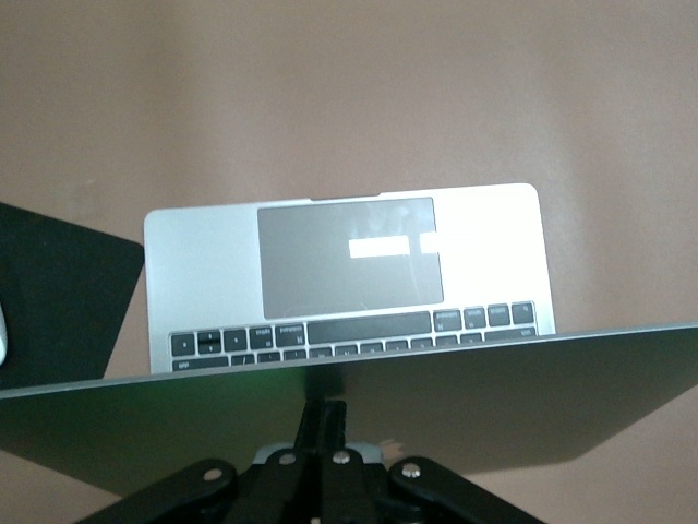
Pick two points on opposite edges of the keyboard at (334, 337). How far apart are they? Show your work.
Actual size ≈ 27.3 cm
Opposite edges: (170, 352), (534, 320)
Apparent size = √((534 - 170)² + (352 - 320)²) = 365 px
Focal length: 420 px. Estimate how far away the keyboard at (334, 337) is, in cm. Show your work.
Distance = focal length × actual size / apparent size = 420 × 27.3 / 365 = 31.4 cm
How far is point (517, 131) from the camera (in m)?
0.35
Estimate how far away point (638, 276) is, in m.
0.34
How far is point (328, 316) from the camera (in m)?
0.32
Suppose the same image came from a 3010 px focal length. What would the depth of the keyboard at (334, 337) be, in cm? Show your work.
Distance = focal length × actual size / apparent size = 3010 × 27.3 / 365 = 225.1 cm
